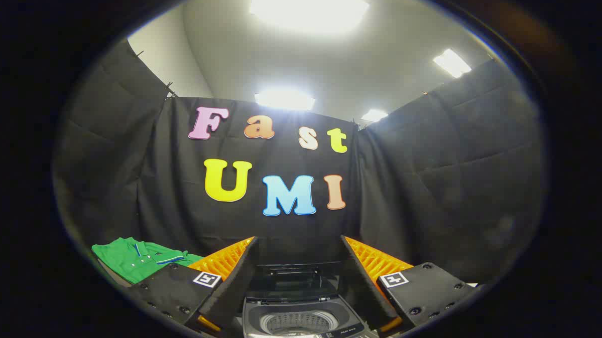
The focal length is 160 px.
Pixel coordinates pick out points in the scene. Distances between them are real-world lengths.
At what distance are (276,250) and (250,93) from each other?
3.239 metres

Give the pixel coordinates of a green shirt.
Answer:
(137, 260)

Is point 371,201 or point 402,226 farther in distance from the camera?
point 371,201

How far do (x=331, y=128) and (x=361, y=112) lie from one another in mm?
2576

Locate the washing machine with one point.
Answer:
(302, 325)

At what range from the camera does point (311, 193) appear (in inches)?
44.05

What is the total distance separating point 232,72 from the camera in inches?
87.22

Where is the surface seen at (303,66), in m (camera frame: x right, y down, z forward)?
(0.025, -1.906, 2.178)

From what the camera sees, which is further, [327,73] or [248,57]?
[327,73]

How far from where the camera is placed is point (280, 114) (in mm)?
1327

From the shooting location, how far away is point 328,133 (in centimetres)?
140.5

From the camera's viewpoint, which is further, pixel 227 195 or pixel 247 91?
pixel 247 91

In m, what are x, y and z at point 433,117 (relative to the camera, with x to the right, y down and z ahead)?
(0.864, -0.401, 0.767)

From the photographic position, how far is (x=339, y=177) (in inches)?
49.48

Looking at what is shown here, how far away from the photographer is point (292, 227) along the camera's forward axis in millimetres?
995

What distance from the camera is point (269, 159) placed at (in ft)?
3.734

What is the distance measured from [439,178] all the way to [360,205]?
629 mm

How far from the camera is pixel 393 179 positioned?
40.29 inches

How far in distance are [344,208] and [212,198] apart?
93.0 cm
